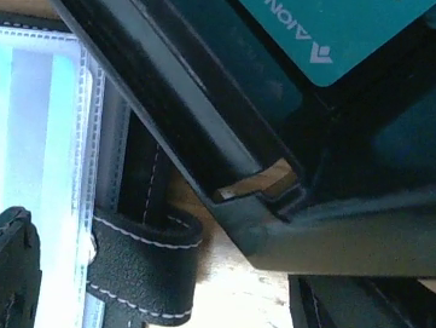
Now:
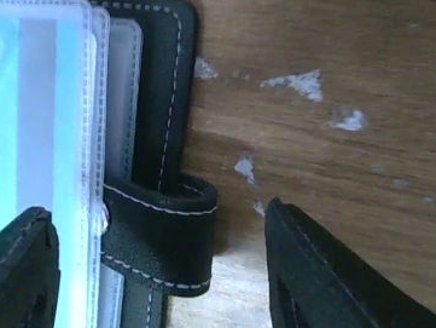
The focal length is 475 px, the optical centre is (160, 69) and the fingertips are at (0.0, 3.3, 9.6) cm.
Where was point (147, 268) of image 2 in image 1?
[134, 298]
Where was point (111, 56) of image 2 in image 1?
[106, 93]
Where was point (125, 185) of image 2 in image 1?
[112, 217]
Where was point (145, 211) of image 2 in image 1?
[134, 243]
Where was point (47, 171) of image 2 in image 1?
[35, 198]
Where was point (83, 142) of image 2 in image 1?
[74, 174]
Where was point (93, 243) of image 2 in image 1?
[79, 273]
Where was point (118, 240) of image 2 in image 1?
[105, 270]
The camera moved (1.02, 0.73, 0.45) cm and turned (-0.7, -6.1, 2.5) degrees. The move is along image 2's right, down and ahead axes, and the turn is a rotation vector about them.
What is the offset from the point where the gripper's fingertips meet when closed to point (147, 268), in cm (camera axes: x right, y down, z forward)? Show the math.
Match in image 1: (134, 298)
Lens distortion: small
Without the rotation = (134, 298) rotated by (0.7, 6.1, -2.5) degrees = (194, 291)
Parallax in x = 194 − 147 = 47 px
Pixels from centre = 194 − 160 = 34 px
Depth = (focal length × move right − pixels from centre × move ahead) / parallax = (475 × 1.02 − 34 × 0.45) / 47 = (484.5 − 15.3) / 47 = 469.2 / 47 = 10.0 cm
Right of the camera = (x − centre x) × depth / focal length = (147 − 160) × 10.0 / 475 = -0.3 cm
Down from the camera = (y − centre y) × depth / focal length = (268 − 69) × 10.0 / 475 = 4.2 cm
Offset = (right, down, depth) − fingertips = (-0.3, 4.2, 10.0) − (0.0, 3.3, 9.6) = (-0.3, 0.9, 0.4) cm
Between the fingers? yes
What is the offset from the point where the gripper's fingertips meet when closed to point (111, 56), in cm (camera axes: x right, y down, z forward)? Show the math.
Match in image 1: (106, 93)
Lens distortion: small
Without the rotation = (106, 93) rotated by (0.7, 6.1, -2.5) degrees = (158, 88)
Parallax in x = 158 − 111 = 47 px
Pixels from centre = 158 − 160 = -2 px
Depth = (focal length × move right − pixels from centre × move ahead) / parallax = (475 × 1.02 − (-2) × 0.45) / 47 = (484.5 − (-0.9)) / 47 = 485.4 / 47 = 10.3 cm
Right of the camera = (x − centre x) × depth / focal length = (111 − 160) × 10.3 / 475 = -1.1 cm
Down from the camera = (y − centre y) × depth / focal length = (56 − 69) × 10.3 / 475 = -0.3 cm
Offset = (right, down, depth) − fingertips = (-1.1, -0.3, 10.3) − (0.0, 3.3, 9.6) = (-1.1, -3.6, 0.7) cm
Between the fingers? no
